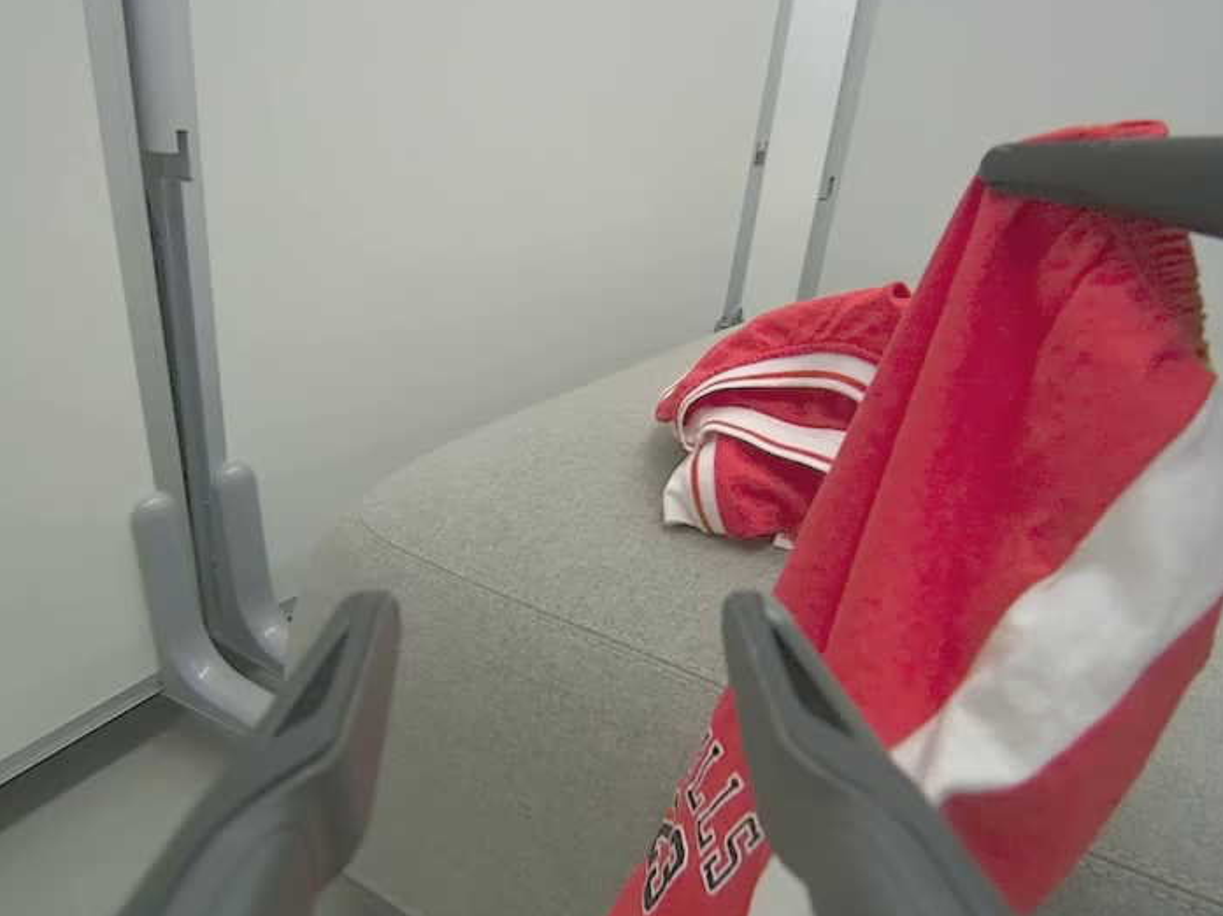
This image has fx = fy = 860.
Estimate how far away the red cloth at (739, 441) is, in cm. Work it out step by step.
Real size: about 12.0 cm
Opposite edges: (698, 527), (809, 300)
Size in pixels = sqrt((809 - 698)^2 + (527 - 300)^2) = 253 px
Depth = focal length * real size / size in pixels = 860 * 12.0 / 253 = 40.8 cm
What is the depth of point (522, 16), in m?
0.828
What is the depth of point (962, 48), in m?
1.170
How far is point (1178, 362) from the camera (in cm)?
17.8
